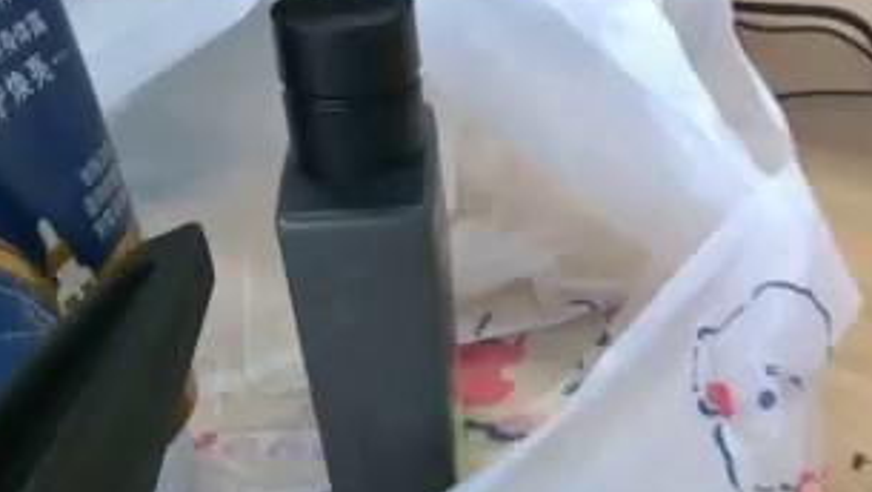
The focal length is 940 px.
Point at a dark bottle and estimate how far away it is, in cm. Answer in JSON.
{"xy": [358, 215], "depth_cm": 19.8}
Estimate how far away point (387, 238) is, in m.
0.200
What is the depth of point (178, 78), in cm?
32.0
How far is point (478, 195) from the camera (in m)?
0.343
